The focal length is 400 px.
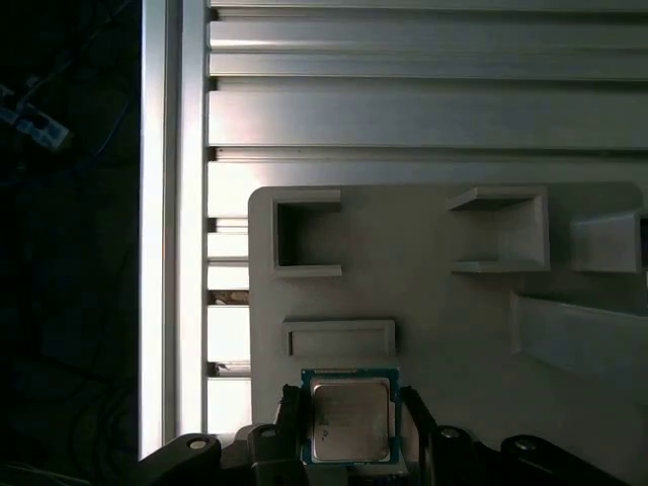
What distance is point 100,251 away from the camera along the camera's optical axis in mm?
1048

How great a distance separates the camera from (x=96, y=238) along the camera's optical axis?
41.28 inches

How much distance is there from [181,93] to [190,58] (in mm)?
20

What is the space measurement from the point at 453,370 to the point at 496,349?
0.026m

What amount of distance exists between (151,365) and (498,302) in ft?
0.631

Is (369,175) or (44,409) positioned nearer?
(369,175)

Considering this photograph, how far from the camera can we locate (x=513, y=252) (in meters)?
0.202

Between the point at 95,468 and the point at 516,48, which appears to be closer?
the point at 516,48

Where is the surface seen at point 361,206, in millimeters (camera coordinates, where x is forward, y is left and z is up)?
(216, -20, 23)

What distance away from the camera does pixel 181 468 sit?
3.61 inches

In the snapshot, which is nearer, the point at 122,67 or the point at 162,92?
the point at 162,92

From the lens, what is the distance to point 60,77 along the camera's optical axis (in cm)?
105.9

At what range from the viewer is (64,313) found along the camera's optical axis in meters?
1.039

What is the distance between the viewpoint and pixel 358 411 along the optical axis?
150mm

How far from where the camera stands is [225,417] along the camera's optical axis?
0.220 metres

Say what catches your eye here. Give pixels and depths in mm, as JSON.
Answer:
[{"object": "grey holder tray", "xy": [435, 305], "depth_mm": 215}, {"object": "cpu", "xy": [349, 420], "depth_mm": 150}]

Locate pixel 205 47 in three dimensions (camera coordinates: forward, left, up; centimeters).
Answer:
(22.3, 6.7, 11.3)

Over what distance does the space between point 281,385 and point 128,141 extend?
1.051 m
